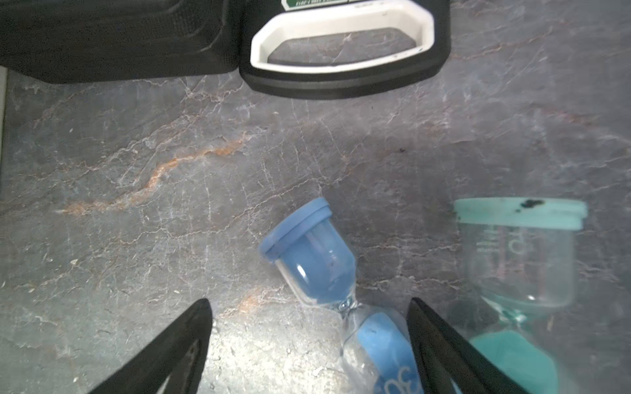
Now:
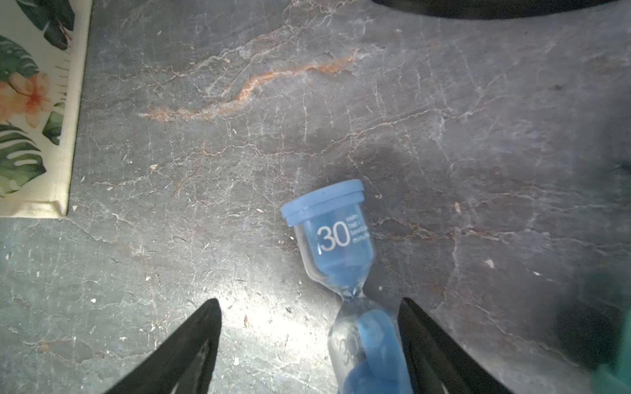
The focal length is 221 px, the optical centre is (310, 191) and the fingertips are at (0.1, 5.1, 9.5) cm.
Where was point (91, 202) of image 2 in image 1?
[13, 307]
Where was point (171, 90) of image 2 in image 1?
[85, 184]
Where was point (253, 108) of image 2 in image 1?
[162, 194]
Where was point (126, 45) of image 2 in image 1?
[40, 144]
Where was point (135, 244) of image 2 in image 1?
[60, 345]
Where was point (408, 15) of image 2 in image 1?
[282, 99]
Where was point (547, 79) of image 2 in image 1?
[393, 144]
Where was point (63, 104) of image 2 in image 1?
out of view
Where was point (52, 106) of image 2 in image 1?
out of view
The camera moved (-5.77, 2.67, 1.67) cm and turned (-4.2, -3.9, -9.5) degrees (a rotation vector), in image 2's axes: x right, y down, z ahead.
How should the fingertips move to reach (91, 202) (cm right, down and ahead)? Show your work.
Match in image 1: (13, 307)
Lens distortion: small
Corrected for the turn = (13, 307) rotated by (4.2, 3.9, 9.5) degrees = (47, 235)
Shift in x = 47 - 91 = -44 px
Pixels from centre = 47 - 310 = -263 px
Depth = (focal length * move right - pixels from centre * move ahead) / shift = (221 * (-5.77) - (-263) * 1.67) / (-44) = (-1275.17 - (-439.21)) / (-44) = -835.96 / (-44) = 19.0 cm
Right of the camera = (x - centre x) * depth / focal length = (91 - 310) * 19.0 / 221 = -18.8 cm
Down from the camera = (y - centre y) * depth / focal length = (202 - 191) * 19.0 / 221 = 0.9 cm
Offset = (right, down, depth) - fingertips = (-18.8, 0.9, 19.0) - (0.1, 5.1, 9.5) = (-18.9, -4.2, 9.5) cm
Between the fingers? no
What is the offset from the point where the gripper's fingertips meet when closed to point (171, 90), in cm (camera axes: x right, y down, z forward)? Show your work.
Match in image 1: (85, 184)
Lens distortion: small
Corrected for the turn = (85, 184) rotated by (4.2, 3.9, 9.5) degrees = (117, 135)
Shift in x = 117 - 171 = -54 px
Pixels from centre = 117 - 310 = -193 px
Depth = (focal length * move right - pixels from centre * move ahead) / shift = (221 * (-5.77) - (-193) * 1.67) / (-54) = (-1275.17 - (-322.31)) / (-54) = -952.86 / (-54) = 17.6 cm
Right of the camera ≈ -11.1 cm
Down from the camera ≈ -7.5 cm
Offset = (right, down, depth) - fingertips = (-11.1, -7.5, 17.6) - (0.1, 5.1, 9.5) = (-11.2, -12.6, 8.1) cm
Between the fingers? no
